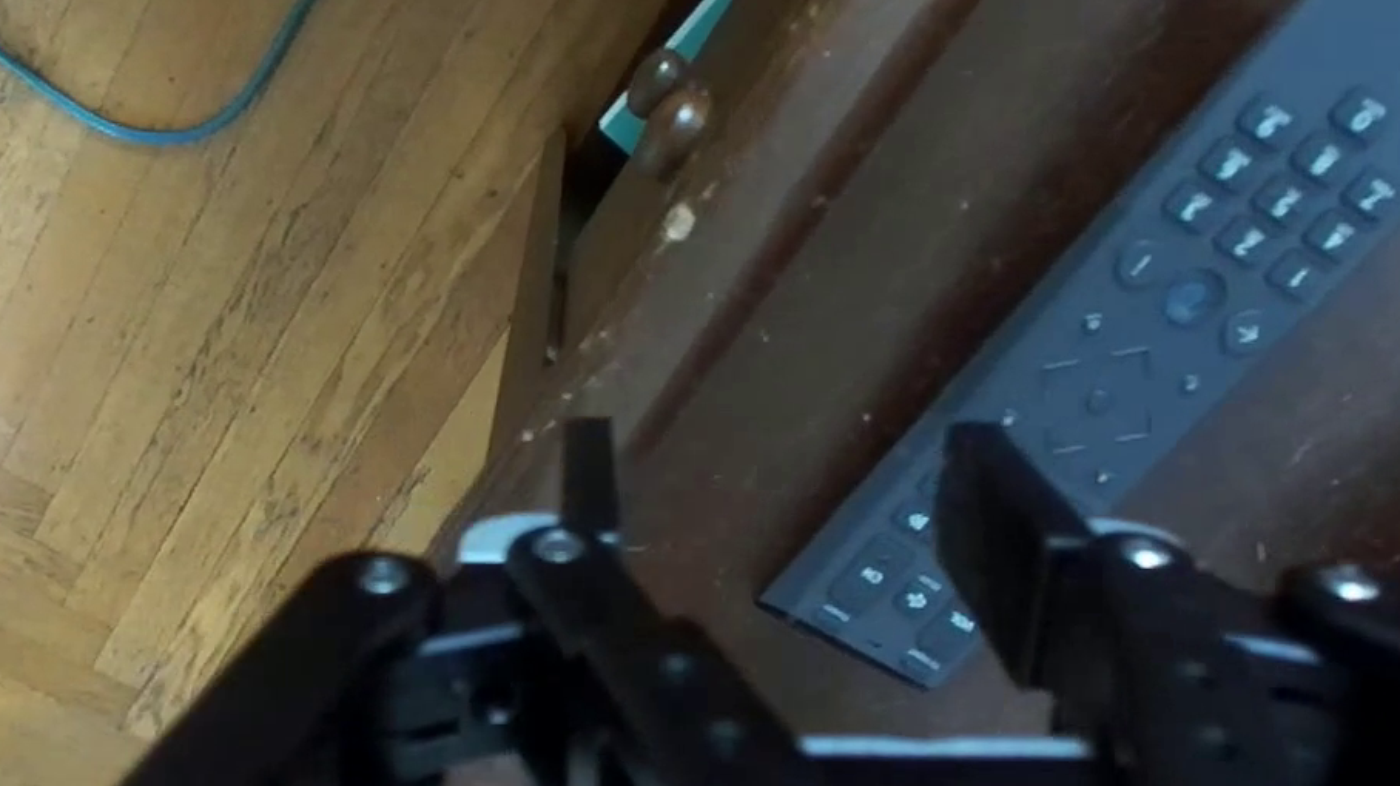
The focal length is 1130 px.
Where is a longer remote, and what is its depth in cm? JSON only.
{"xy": [1331, 133], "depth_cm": 20.7}
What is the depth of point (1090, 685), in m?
0.111
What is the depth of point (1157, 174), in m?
0.213
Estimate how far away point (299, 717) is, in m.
0.095
